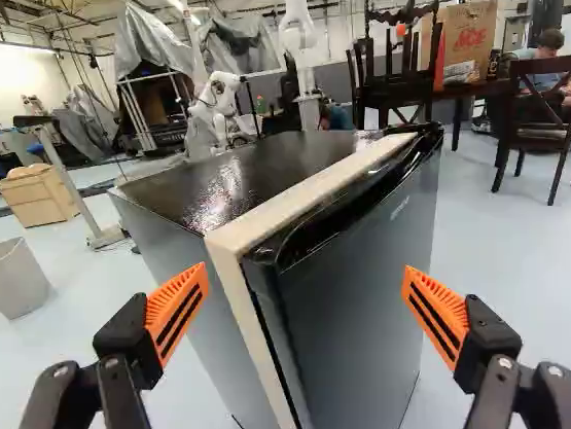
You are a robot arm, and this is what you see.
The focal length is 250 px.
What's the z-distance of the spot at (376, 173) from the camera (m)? 0.308 metres
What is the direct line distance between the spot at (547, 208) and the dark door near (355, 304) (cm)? 199.9 centimetres
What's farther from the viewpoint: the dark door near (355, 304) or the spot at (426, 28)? the spot at (426, 28)
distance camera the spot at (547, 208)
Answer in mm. 1431 millimetres
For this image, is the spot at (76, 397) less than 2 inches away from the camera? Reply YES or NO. NO
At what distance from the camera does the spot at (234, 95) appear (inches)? 97.0 inches
